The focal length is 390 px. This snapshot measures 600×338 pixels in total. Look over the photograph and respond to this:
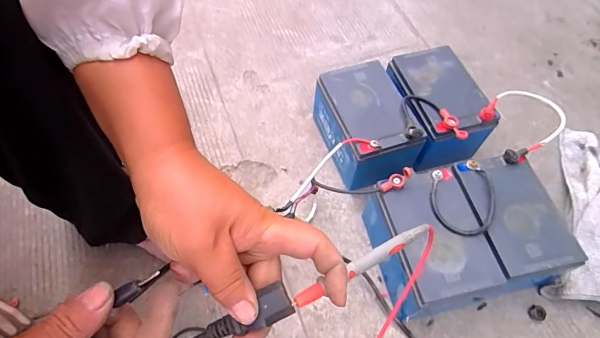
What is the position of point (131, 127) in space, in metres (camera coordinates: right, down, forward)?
(-0.103, -0.025, 0.233)

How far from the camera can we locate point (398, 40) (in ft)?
2.45

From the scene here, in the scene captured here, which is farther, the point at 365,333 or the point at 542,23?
the point at 542,23

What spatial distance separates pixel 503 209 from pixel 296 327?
28.6cm

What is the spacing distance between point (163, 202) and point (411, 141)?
0.37 m

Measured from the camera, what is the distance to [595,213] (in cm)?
51.6

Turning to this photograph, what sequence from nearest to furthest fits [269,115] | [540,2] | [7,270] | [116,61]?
[116,61], [7,270], [269,115], [540,2]

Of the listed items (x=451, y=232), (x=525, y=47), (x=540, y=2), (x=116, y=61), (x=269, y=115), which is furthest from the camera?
(x=540, y=2)

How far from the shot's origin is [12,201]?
53.7 cm

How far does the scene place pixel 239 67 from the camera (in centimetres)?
69.0

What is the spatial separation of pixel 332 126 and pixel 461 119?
0.567 ft

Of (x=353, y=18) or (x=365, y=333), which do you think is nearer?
(x=365, y=333)

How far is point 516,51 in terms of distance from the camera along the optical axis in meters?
0.75

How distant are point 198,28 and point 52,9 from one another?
538 mm

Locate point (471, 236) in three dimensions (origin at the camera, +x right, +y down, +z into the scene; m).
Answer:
(0.194, 0.077, 0.443)

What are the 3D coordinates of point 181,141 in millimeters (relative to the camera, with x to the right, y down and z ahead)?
(-76, -18, 245)

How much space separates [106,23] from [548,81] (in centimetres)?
74.6

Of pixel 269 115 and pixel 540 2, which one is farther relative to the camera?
pixel 540 2

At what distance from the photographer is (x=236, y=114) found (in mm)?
632

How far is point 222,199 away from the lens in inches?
9.11

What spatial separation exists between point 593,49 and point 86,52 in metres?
0.91

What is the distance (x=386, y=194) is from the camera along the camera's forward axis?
0.46 m

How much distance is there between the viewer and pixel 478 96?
553mm
